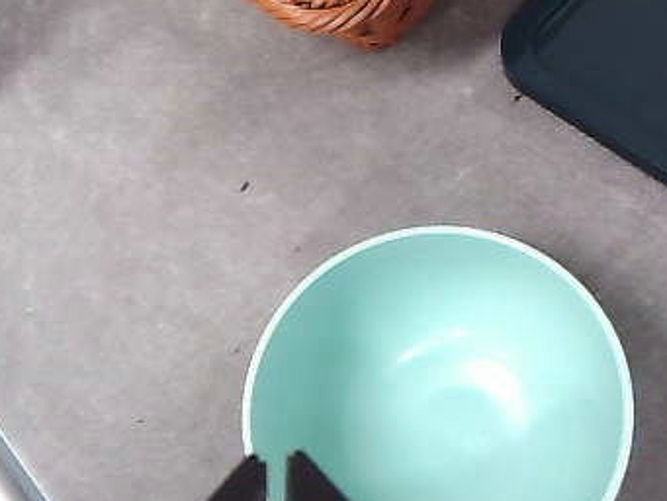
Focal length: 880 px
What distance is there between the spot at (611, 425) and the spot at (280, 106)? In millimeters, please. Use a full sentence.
The actual distance between the spot at (611, 425) and the spot at (280, 106) is close to 208mm.
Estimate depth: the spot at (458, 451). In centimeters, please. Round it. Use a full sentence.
The estimated depth of the spot at (458, 451) from the camera is 32cm.
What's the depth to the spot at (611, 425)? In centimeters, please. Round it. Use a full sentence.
Relative to the camera, the spot at (611, 425) sits at a depth of 27cm.
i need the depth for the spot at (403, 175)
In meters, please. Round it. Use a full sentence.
In camera coordinates, the spot at (403, 175) has a depth of 0.37m.
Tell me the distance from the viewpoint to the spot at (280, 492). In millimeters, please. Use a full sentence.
The camera sees the spot at (280, 492) at a depth of 292mm.
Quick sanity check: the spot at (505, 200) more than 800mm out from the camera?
Nope
